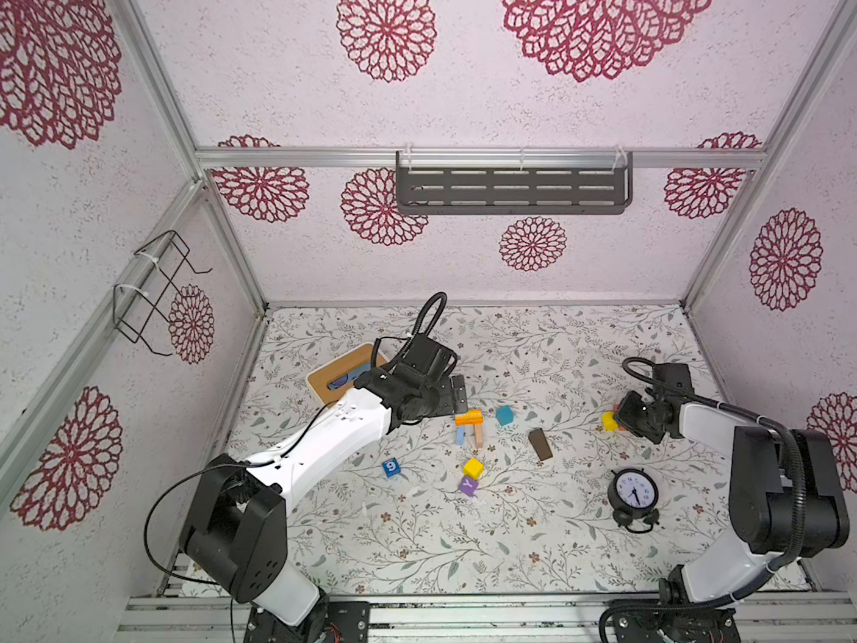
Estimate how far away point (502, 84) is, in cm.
85.9
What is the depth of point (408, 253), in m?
1.158
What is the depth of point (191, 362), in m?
0.972
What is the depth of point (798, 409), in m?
0.901
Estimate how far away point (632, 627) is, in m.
0.751
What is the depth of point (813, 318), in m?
0.868
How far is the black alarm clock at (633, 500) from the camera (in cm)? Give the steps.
Real span ≈ 12.0 cm
Edge pixels: (631, 467), (635, 532)
Span in pixels = √((635 - 631)² + (532 - 467)²) = 65 px
Focal length ≈ 450 px
Distance from the camera = focal length × real span / span in pixels = 450 × 12.0 / 65 = 83.1 cm
